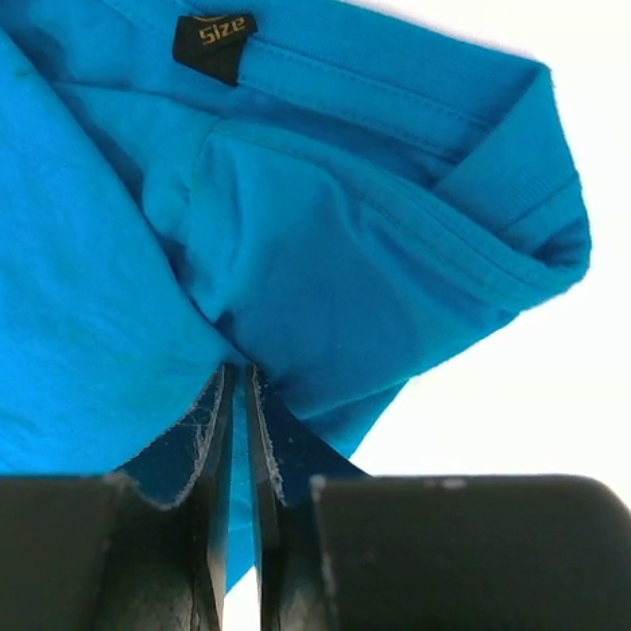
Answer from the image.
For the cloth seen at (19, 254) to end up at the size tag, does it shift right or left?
Right.
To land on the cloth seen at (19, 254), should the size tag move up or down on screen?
Down.
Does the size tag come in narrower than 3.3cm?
Yes.
